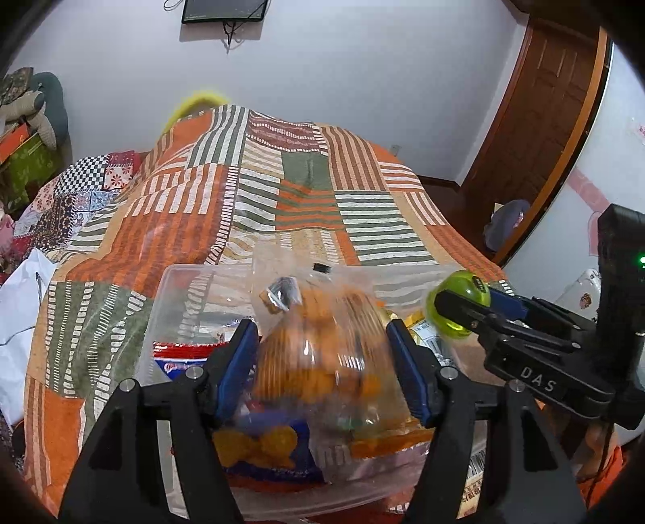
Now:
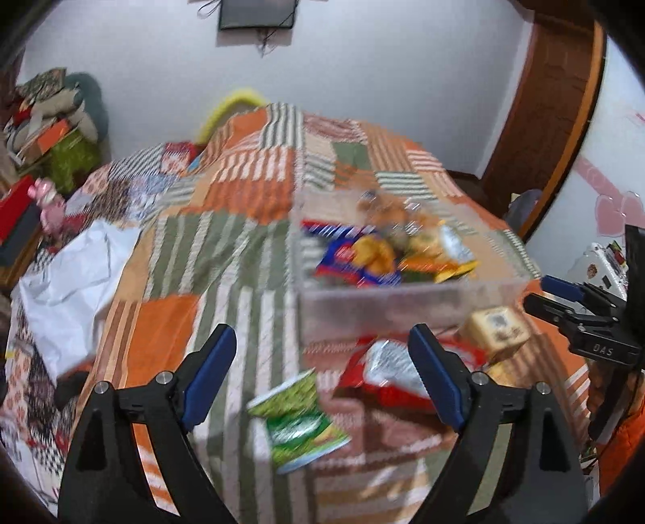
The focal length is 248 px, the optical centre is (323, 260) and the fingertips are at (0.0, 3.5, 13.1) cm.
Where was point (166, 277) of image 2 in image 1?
[56, 366]
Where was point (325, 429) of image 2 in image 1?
out of view
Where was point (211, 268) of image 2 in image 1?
[90, 367]
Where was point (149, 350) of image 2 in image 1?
[56, 447]
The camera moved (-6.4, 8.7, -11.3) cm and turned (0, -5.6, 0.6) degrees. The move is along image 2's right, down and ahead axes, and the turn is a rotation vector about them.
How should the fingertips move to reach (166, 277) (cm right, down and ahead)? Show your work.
In image 1: (56, 366)
Lens distortion: too large to triangulate
Depth by eye ≈ 25.1 cm
Right of the camera ≈ -18.6 cm
Down from the camera ≈ 2.1 cm
From the fingertips = (right, down, depth) - fingertips = (-18.6, 2.1, 25.1) - (0.0, 3.5, 13.1) = (-18.6, -1.4, 12.0) cm
Is that point where the fingertips would close? no
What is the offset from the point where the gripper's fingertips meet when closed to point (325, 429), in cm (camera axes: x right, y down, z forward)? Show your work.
In image 1: out of view, so can't triangulate
Depth by eye ≈ 15.1 cm
Right of the camera ≈ 0.2 cm
Down from the camera ≈ 12.4 cm
From the fingertips = (right, down, depth) - fingertips = (0.2, 12.4, 15.1) - (0.0, 3.5, 13.1) = (0.2, 8.9, 2.0) cm
Is that point where the fingertips would close? no
